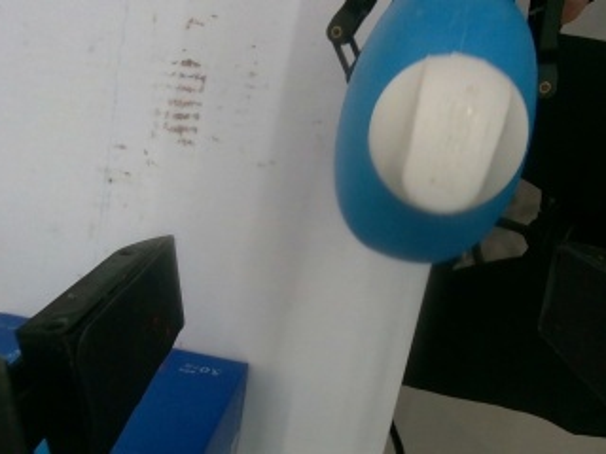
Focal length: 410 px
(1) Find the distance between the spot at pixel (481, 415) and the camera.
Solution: 111.7 cm.
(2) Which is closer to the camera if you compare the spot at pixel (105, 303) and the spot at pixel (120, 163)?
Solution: The spot at pixel (105, 303).
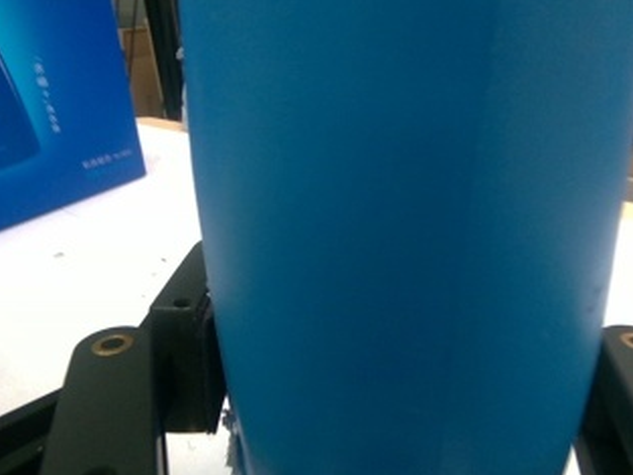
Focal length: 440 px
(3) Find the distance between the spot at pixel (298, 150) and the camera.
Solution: 4.6 cm.
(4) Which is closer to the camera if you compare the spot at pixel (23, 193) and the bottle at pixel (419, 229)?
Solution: The bottle at pixel (419, 229).
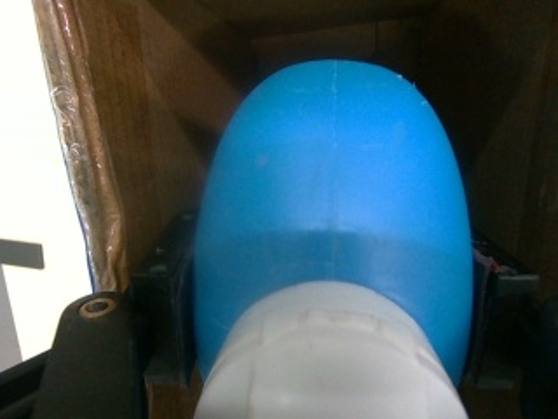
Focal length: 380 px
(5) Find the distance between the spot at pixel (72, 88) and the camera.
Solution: 7.7 cm.
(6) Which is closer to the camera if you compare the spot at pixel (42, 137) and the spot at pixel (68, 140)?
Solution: The spot at pixel (68, 140).
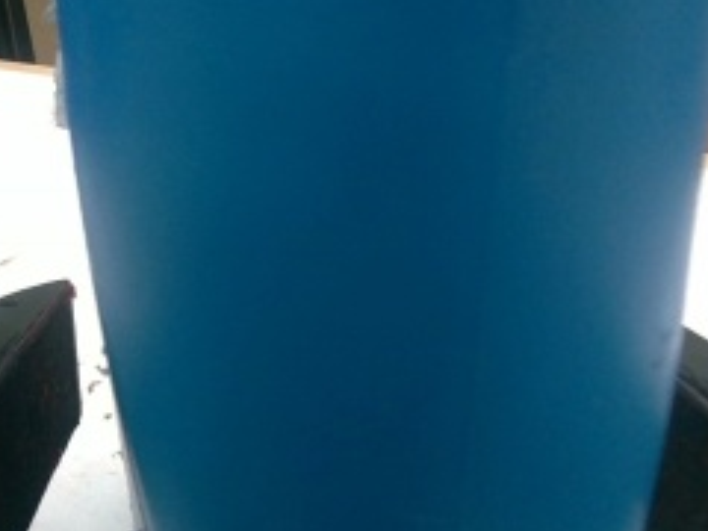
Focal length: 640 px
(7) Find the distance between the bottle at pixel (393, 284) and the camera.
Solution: 4.5 cm.
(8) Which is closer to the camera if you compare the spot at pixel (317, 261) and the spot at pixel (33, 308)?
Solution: The spot at pixel (317, 261).
